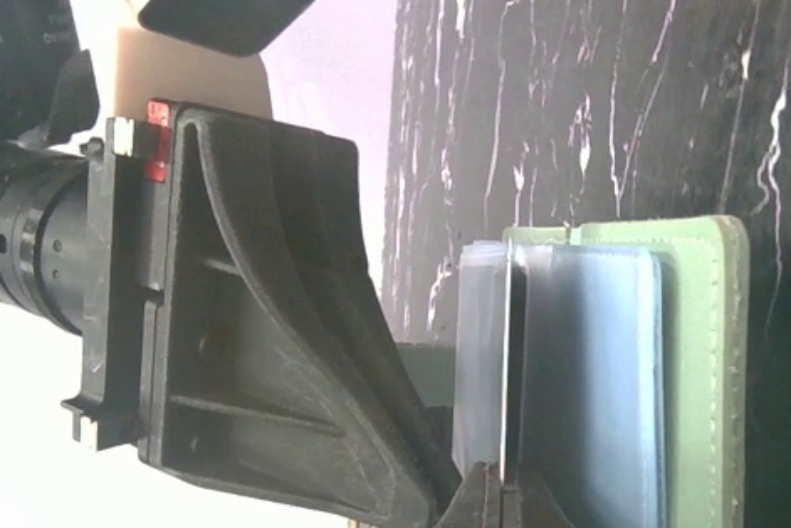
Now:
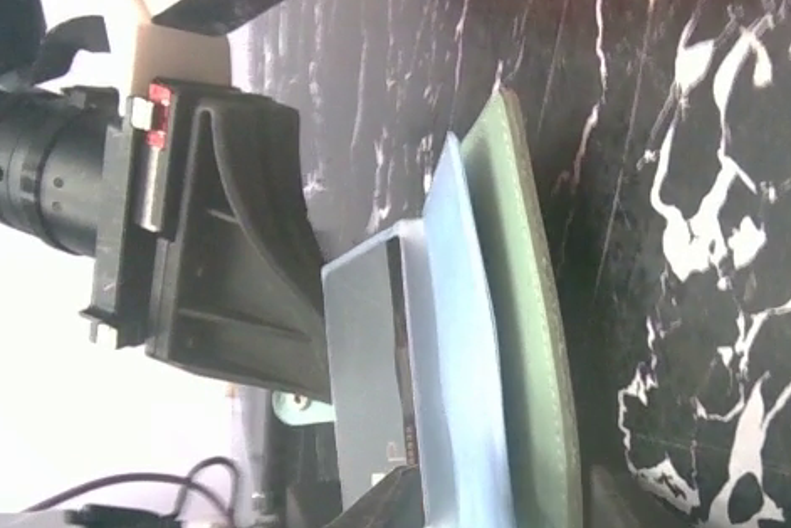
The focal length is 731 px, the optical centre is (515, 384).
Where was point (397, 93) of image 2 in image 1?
[541, 90]
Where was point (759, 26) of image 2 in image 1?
out of view
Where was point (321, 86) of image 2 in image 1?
[453, 166]
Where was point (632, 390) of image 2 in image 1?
out of view
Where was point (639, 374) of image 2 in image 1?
out of view
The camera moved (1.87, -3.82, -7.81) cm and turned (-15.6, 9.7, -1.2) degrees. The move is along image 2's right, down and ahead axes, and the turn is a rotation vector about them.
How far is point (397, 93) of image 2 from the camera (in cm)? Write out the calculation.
In image 1: (541, 90)
Lens distortion: small
Without the rotation = (541, 90) rotated by (15.6, -9.7, 1.2) degrees = (419, -182)
Parallax in y = -182 − 93 = -275 px
Pixels from centre = -182 − 384 = -566 px
Depth = (focal length × move down − pixels from centre × move ahead) / parallax = (731 × (-3.82) − (-566) × (-7.81)) / (-275) = (-2792.42 − 4420.46) / (-275) = -7212.88 / (-275) = 26.2 cm
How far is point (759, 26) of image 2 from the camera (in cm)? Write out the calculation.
In image 1: out of view, so can't triangulate
Estimated depth ≈ 11.1 cm
